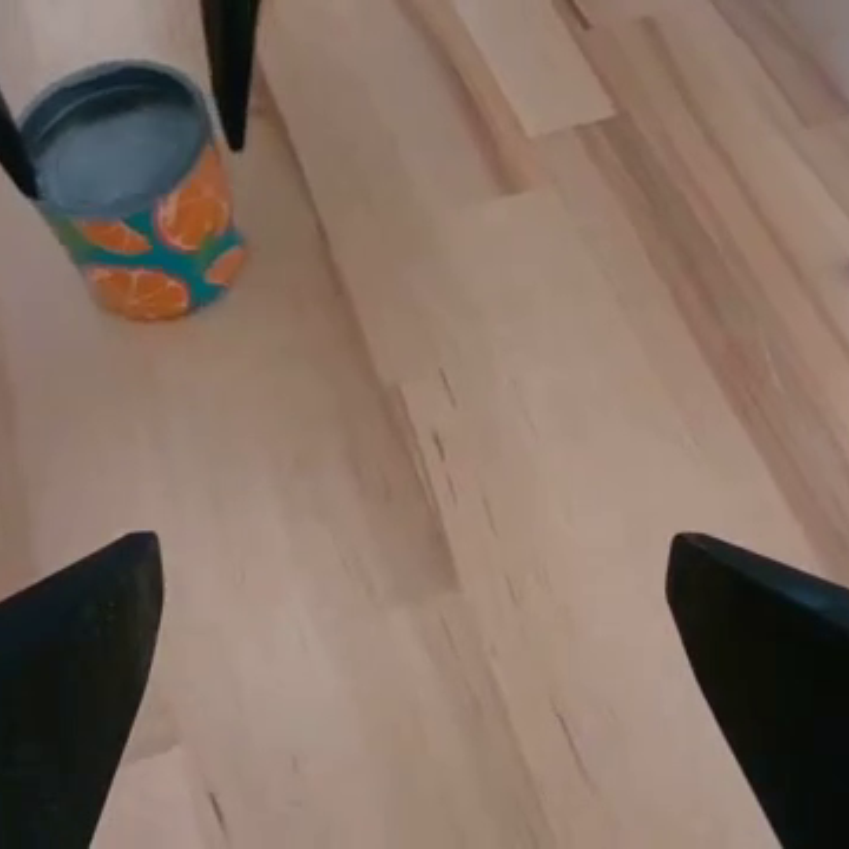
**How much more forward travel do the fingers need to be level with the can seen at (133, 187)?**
15.4 cm.

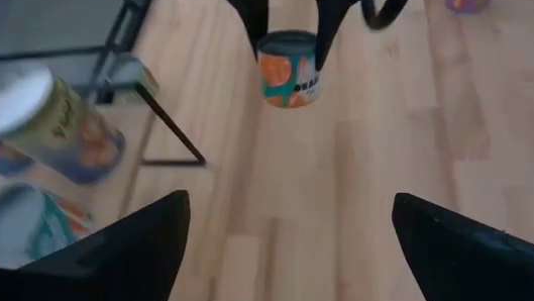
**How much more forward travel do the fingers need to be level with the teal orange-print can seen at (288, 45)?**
22.6 cm.

